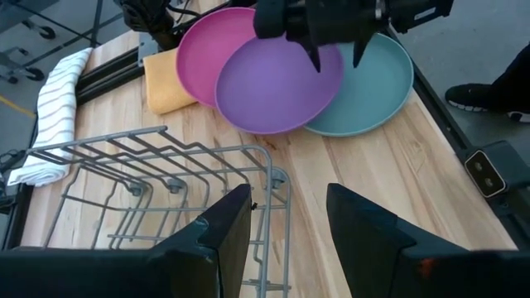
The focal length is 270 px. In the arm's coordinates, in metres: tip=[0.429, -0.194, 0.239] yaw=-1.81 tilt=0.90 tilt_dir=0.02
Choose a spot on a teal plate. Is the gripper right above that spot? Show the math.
Teal plate: at (377, 91)
Spot straight below the gripper: (340, 264)
Offset right in the picture ≈ 0.081 m
Offset up in the picture ≈ 0.226 m
Picture right, in the arm's axes = (cos(yaw), sin(yaw)) = (cos(-1.81), sin(-1.81)) = (-0.237, -0.972)
Picture up, in the arm's axes = (-sin(yaw), cos(yaw)) = (0.972, -0.237)
Move = offset right × picture right + offset up × picture up = 0.081 × (-0.237, -0.972) + 0.226 × (0.972, -0.237) = (0.200, -0.132) m
Target = tip + move = (0.429, -0.194) + (0.200, -0.132) = (0.629, -0.326) m
Distance to move = √(0.200² + (-0.132)²) = 0.240 m
Lined up (within 0.02 m)? 0.240 ≥ 0.02, so no
